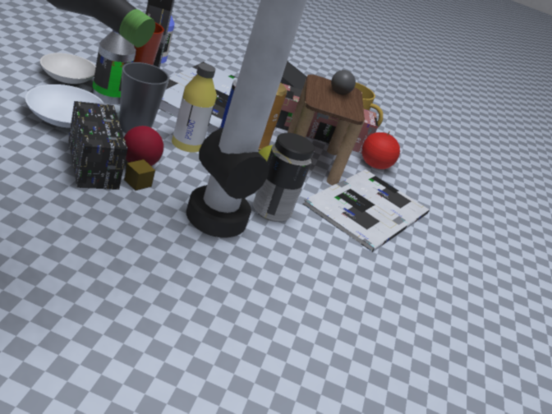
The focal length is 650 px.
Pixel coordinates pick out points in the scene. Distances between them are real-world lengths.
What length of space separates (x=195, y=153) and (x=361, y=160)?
0.358 meters

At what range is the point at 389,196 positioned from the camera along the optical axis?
47.16 inches

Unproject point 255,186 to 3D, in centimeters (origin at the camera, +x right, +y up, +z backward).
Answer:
(-2.9, 2.9, -93.3)

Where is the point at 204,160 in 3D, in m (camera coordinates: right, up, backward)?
(-0.103, 0.067, -0.931)

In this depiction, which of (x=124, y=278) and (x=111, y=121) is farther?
(x=111, y=121)

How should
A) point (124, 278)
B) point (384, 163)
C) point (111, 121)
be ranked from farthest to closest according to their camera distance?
1. point (384, 163)
2. point (111, 121)
3. point (124, 278)

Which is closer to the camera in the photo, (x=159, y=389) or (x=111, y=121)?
(x=159, y=389)

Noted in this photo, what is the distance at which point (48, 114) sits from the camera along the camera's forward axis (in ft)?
3.559

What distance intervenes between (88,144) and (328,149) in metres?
0.529

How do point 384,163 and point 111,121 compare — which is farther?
point 384,163

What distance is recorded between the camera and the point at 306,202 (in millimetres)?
1098

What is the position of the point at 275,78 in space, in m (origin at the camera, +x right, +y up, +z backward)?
(-0.001, 0.167, -0.842)

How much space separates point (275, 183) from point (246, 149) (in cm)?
11.4

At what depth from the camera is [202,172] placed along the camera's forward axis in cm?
108.8

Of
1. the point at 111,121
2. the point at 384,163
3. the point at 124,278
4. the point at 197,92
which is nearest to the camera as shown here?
the point at 124,278

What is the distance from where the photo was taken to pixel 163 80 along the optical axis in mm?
1113

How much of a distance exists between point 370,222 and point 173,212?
341 millimetres

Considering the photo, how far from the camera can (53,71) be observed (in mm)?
1218

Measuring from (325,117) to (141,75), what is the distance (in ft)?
1.239

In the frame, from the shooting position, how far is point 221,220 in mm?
934

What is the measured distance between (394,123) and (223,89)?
16.97 inches

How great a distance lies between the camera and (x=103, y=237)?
2.874ft

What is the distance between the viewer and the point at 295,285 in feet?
3.006
